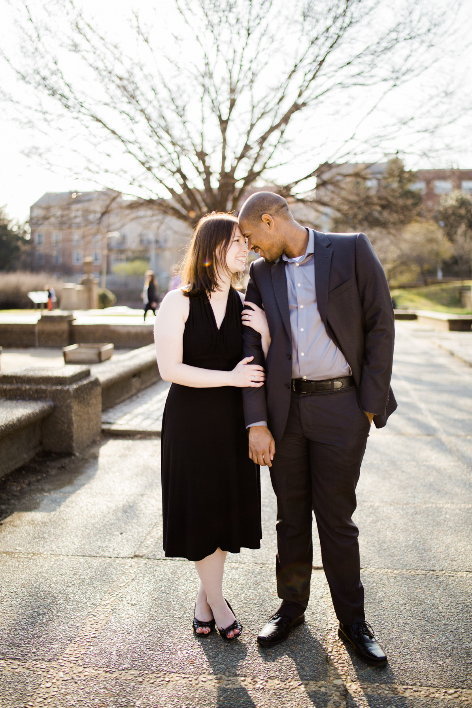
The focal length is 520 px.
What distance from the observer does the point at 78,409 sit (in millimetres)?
5051

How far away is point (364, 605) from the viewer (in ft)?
8.66

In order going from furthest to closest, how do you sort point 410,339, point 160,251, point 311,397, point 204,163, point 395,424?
1. point 160,251
2. point 410,339
3. point 204,163
4. point 395,424
5. point 311,397

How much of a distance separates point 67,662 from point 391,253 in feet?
122

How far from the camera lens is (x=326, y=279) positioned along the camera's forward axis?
234 cm

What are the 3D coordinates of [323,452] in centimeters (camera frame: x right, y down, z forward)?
(40, 45, 237)

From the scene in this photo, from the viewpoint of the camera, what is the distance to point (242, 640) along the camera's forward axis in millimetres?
2437

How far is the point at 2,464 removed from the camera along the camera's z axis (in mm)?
4302

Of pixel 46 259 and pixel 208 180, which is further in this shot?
pixel 46 259

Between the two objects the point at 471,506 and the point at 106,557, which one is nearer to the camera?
the point at 106,557

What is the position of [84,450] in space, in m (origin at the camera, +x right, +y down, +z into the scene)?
(-1.53, 0.98, 5.22)

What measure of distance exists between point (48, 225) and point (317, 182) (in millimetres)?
7073

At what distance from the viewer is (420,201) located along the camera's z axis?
45.6 feet

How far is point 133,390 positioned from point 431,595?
19.9 ft

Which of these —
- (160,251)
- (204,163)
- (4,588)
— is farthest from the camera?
(160,251)

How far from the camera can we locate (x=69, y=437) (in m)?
4.99

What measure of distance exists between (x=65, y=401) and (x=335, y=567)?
3297mm

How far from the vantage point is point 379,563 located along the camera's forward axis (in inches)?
122

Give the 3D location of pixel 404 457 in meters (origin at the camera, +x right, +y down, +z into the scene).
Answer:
(1.67, 1.03, 5.16)

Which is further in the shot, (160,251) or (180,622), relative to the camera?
(160,251)

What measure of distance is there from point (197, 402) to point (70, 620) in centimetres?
125

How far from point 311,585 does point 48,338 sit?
12938mm

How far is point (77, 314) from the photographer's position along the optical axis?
25.2 metres
